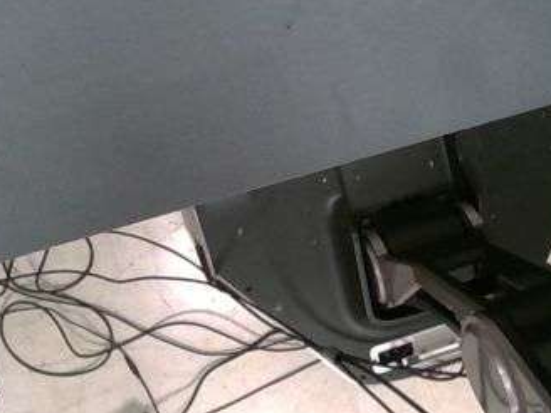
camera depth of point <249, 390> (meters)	1.64
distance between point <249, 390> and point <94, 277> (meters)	0.50
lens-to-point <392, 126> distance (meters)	0.31
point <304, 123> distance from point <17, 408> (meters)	1.46
